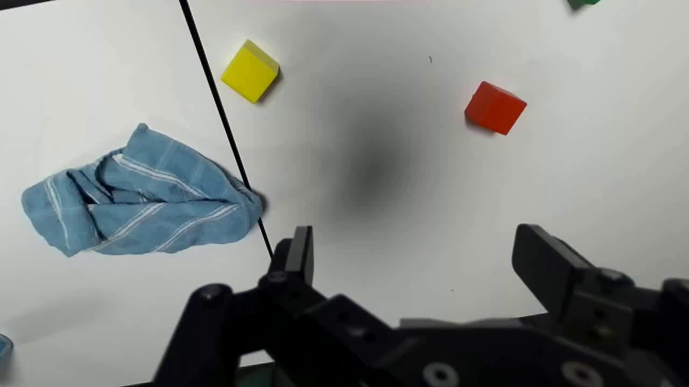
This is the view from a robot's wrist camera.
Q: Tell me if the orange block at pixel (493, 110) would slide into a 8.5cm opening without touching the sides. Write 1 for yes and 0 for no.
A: 1
